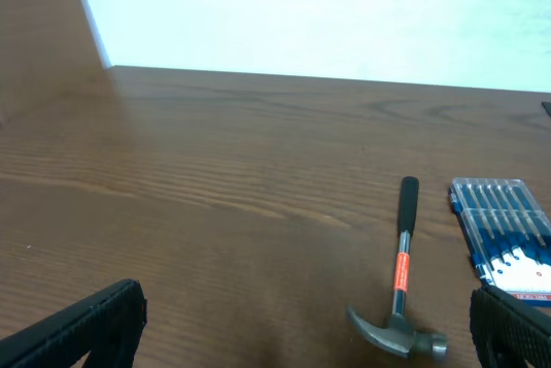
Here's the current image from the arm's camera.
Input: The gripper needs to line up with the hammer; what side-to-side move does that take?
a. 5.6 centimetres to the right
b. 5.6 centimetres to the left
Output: a
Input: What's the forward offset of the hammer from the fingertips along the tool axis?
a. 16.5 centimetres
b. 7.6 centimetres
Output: b
